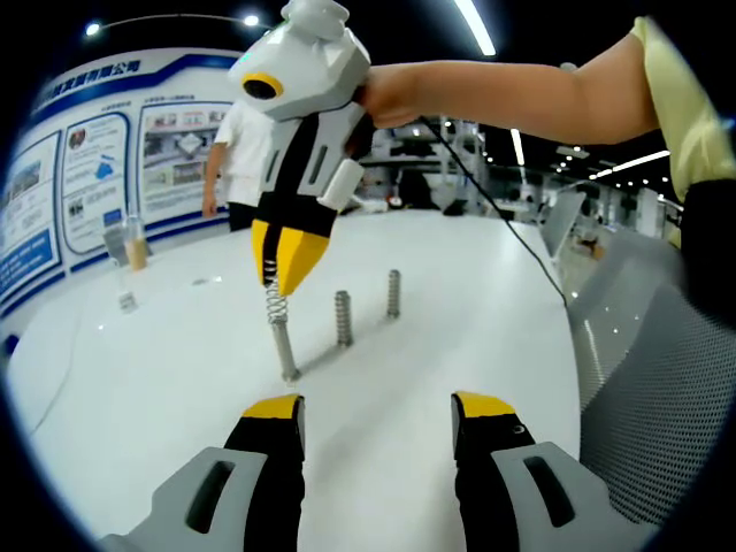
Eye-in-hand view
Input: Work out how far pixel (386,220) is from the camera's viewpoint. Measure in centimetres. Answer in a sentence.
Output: Pixel (386,220) has a depth from the camera of 114.0 cm.
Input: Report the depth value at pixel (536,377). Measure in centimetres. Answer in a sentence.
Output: From where the picture was taken, pixel (536,377) is about 18.3 cm away.
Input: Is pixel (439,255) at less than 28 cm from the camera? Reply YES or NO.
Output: NO
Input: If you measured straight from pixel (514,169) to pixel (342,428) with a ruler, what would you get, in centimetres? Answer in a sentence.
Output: Pixel (514,169) and pixel (342,428) are 498.6 cm apart.
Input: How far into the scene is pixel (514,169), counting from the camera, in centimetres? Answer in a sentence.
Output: Measured from the camera, pixel (514,169) is 369.3 cm away.
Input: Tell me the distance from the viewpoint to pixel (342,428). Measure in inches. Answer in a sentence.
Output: Relative to the camera, pixel (342,428) sits at a depth of 5.9 in.
